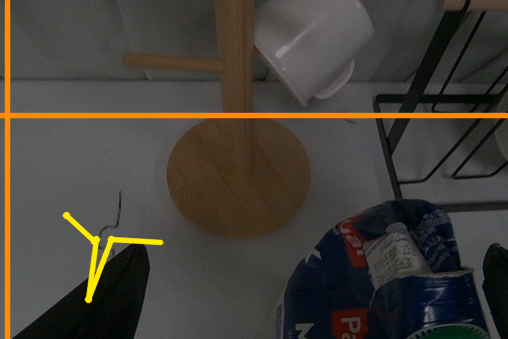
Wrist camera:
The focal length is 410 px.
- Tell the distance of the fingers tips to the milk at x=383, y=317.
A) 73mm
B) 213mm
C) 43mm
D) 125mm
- C
